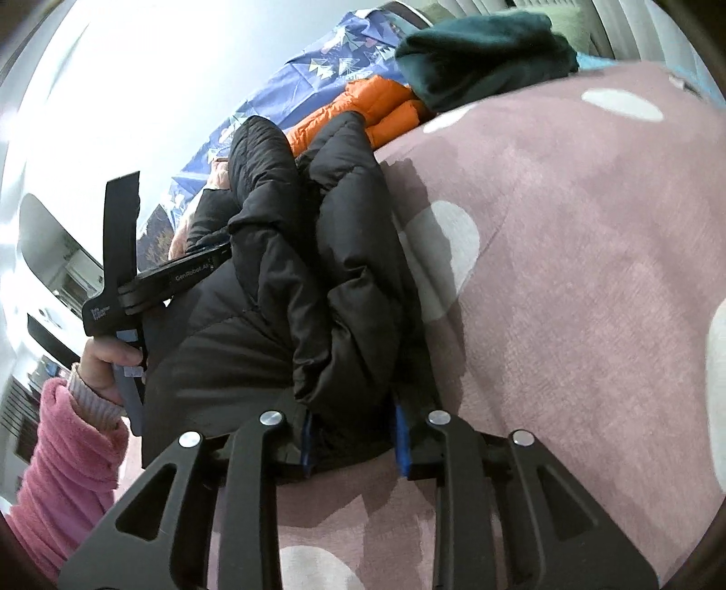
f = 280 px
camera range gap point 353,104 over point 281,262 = 19.1 centimeters.
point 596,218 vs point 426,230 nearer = Point 596,218.
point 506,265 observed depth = 11.5 centimeters.
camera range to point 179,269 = 14.7 centimeters.
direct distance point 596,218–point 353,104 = 31.2 centimeters.
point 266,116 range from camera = 92.7 centimeters.
